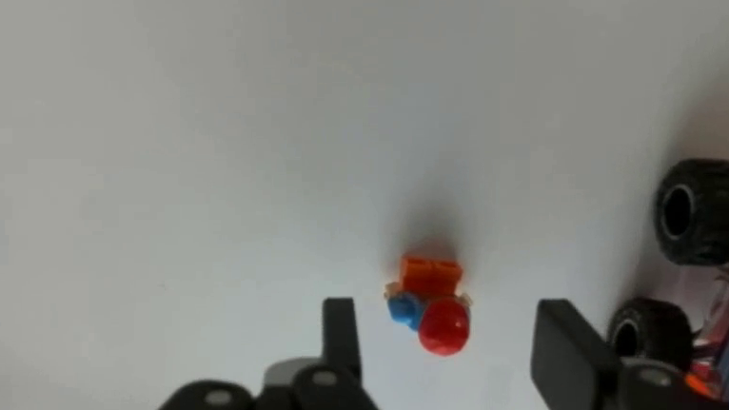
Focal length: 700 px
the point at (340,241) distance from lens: 19.1 cm.
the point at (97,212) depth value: 18.3 cm.
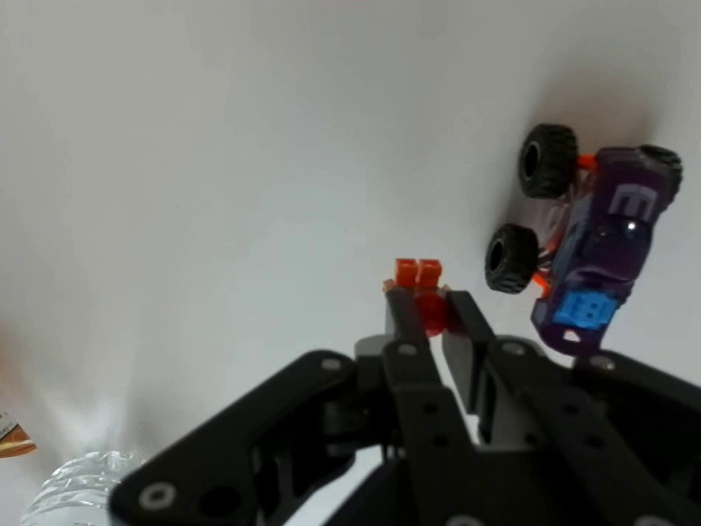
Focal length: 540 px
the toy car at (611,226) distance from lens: 18.1 cm.
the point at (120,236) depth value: 21.6 cm.
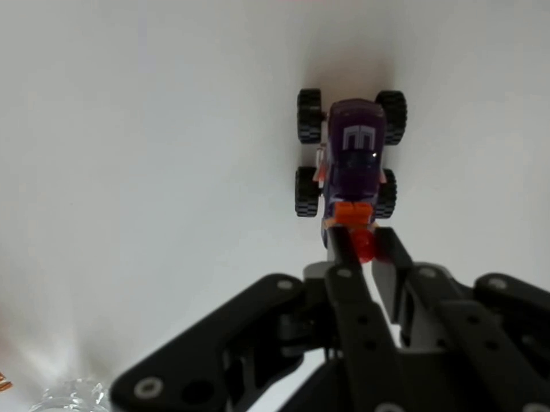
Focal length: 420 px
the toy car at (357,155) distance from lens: 18.8 cm.
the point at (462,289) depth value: 12.3 cm.
